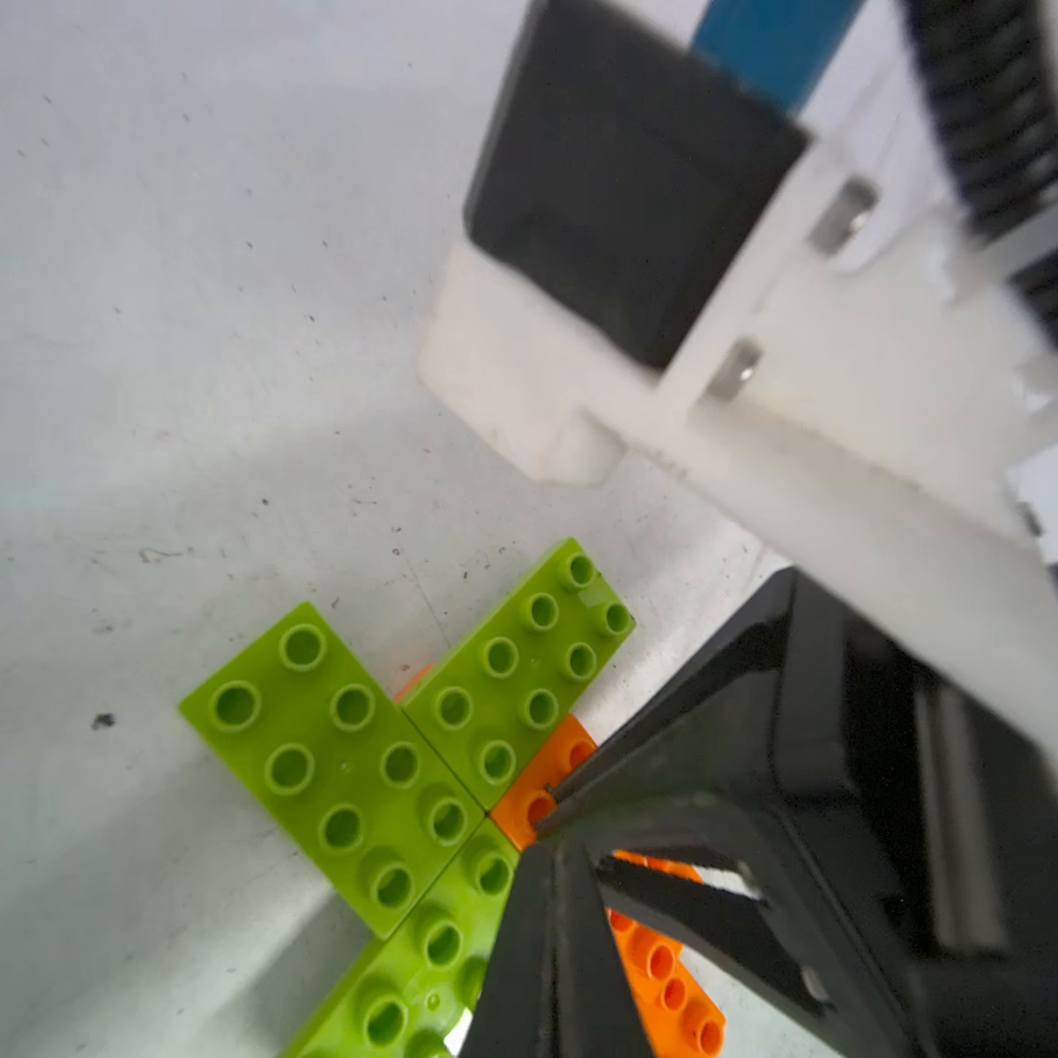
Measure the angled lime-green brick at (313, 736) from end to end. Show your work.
Physical size ≈ 6.0 cm
Opposite edges: (240, 652), (436, 875)
Size in pixels = sqrt((436 - 240)^2 + (875 - 652)^2) = 297 px
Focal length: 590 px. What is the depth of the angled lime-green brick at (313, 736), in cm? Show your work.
Distance from the camera = focal length * physical size / size in pixels = 590 * 6.0 / 297 = 11.9 cm
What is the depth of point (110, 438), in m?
0.134
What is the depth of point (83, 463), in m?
0.131
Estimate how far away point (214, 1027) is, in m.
0.121
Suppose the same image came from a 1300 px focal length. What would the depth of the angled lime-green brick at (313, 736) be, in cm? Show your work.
Distance from the camera = focal length * physical size / size in pixels = 1300 * 6.0 / 297 = 26.3 cm
